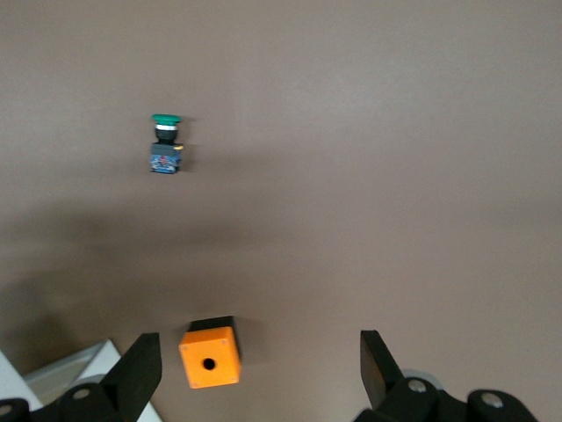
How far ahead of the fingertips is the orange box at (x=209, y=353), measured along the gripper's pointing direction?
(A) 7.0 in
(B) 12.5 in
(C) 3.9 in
(B) 12.5 in
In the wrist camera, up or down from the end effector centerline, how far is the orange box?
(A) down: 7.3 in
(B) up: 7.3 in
(A) down: 7.3 in
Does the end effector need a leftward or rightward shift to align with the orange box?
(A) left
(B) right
(A) left
